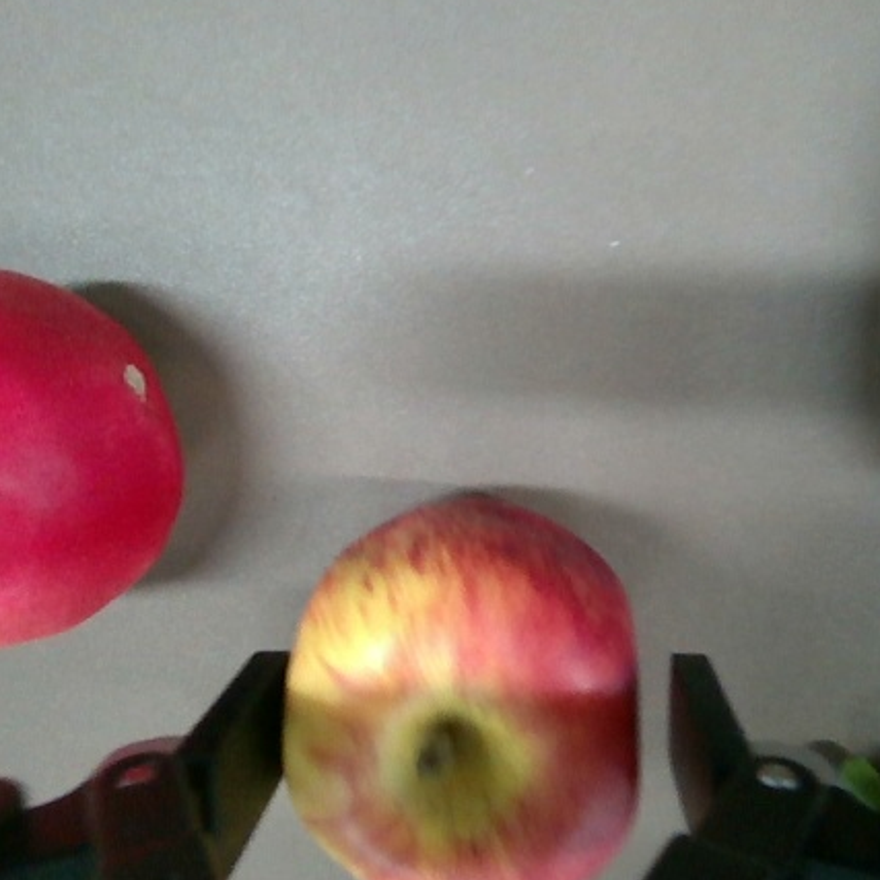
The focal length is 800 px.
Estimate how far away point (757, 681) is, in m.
0.19
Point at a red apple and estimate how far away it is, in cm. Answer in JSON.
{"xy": [25, 472], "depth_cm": 13.3}
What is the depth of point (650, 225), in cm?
17.8
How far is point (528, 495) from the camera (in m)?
0.19
